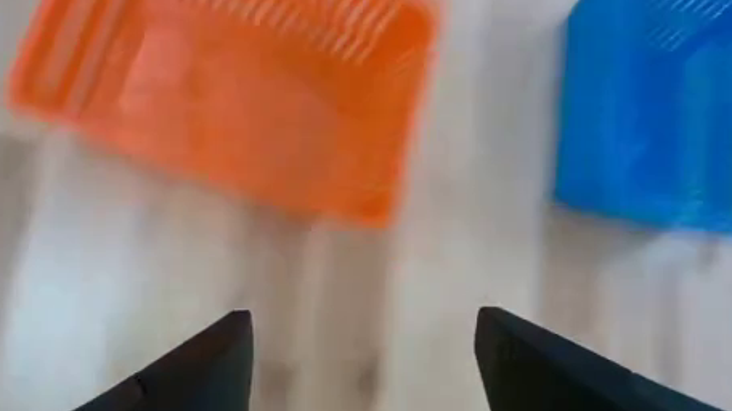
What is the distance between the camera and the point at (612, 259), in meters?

around 0.326 m

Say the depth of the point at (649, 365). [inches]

around 12.6 in

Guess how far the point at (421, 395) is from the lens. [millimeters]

around 266 mm

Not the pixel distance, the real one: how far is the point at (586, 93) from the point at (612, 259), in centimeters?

around 10.1 cm

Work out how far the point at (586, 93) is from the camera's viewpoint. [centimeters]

around 30.1 cm

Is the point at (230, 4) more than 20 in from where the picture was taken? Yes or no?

no

